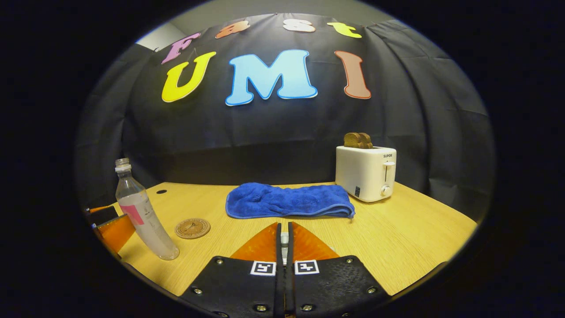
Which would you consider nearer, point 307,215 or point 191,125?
point 307,215

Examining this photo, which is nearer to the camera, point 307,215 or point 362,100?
point 307,215

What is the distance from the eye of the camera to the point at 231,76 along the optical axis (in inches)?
19.71

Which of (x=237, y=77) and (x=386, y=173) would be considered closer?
(x=386, y=173)

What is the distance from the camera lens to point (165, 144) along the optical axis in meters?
0.528

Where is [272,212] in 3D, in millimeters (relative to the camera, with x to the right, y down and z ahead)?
(-27, 134, 319)

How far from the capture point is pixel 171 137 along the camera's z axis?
20.61 inches

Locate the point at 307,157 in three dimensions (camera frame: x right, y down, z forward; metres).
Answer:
(0.100, -0.027, 0.567)

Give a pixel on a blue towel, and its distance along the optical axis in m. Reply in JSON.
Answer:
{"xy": [287, 201], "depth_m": 0.346}

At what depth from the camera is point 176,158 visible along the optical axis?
0.546m

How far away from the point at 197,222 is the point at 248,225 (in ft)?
0.421

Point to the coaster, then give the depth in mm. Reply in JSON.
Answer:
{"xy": [192, 228], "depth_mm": 231}

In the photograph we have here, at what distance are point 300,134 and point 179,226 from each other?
1.756 ft

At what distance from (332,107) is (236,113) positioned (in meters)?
0.404

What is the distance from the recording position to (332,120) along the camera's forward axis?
549 mm

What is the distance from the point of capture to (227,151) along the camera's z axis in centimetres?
55.5

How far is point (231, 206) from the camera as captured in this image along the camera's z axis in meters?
0.336

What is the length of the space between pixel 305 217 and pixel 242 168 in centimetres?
37.1

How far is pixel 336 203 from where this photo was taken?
0.927ft

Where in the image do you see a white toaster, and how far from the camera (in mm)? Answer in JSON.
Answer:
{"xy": [366, 173], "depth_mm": 322}

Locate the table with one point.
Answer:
(410, 238)
